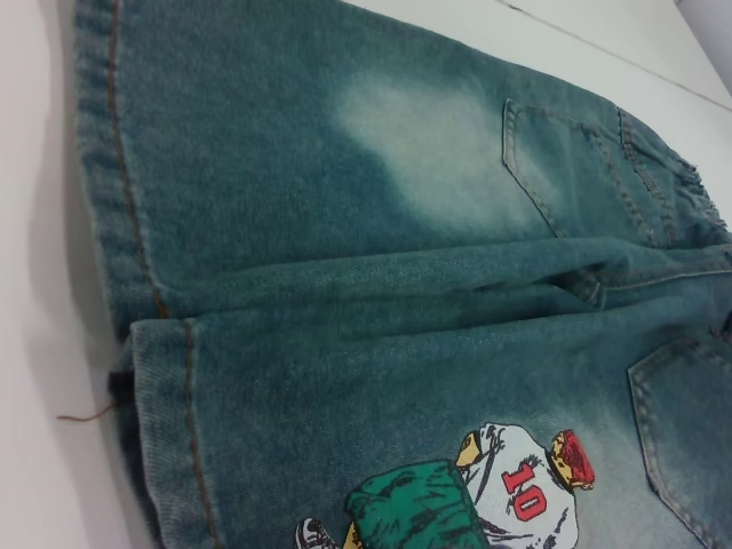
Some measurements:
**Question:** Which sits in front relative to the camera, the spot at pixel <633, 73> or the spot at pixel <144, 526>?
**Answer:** Going with the spot at pixel <144, 526>.

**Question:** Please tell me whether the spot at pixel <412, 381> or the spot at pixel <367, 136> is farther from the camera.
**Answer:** The farther one is the spot at pixel <367, 136>.

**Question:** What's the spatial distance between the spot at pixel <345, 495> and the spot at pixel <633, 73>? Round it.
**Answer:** Approximately 0.54 meters.

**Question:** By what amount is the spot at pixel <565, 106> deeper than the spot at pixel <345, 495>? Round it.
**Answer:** 0.25 meters.

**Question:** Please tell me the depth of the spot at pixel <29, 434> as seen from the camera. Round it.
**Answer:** The camera is 0.17 meters from the spot at pixel <29, 434>.

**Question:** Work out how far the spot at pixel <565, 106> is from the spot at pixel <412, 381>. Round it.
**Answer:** About 0.29 meters apart.

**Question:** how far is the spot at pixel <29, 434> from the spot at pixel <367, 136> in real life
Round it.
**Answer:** I get 0.20 meters.

